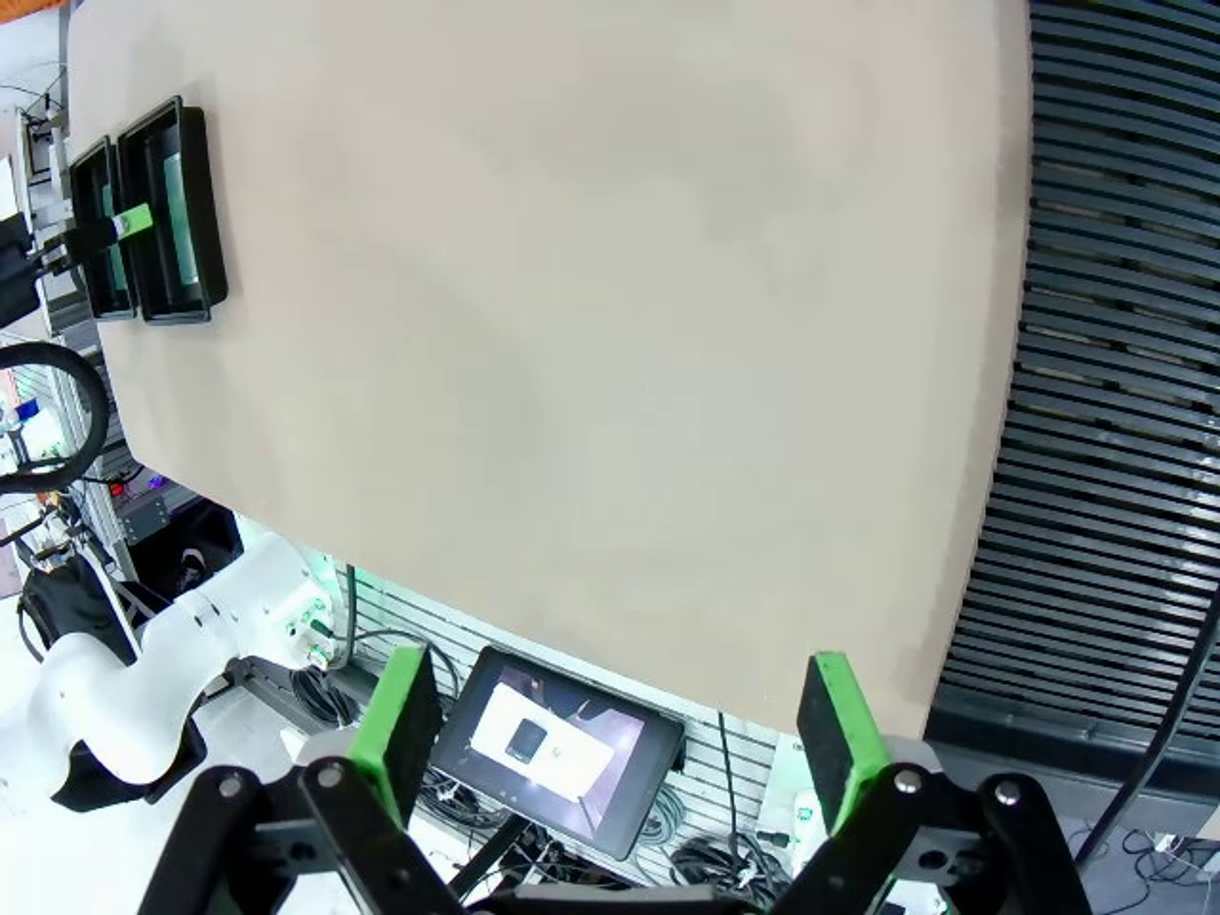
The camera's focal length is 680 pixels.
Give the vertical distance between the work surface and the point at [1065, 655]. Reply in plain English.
The point at [1065, 655] is 0.9 inches above the work surface.

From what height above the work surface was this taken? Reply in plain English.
The camera is 11.5 inches above the work surface.

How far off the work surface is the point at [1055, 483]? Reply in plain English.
Relative to the work surface, the height of the point at [1055, 483] is 0.9 inches.

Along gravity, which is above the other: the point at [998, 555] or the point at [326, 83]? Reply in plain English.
The one that's higher is the point at [998, 555].

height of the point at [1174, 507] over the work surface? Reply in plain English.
The point at [1174, 507] is 0.9 inches above the work surface.

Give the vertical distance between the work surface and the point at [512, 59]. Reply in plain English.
The point at [512, 59] is 0.0 inches above the work surface.

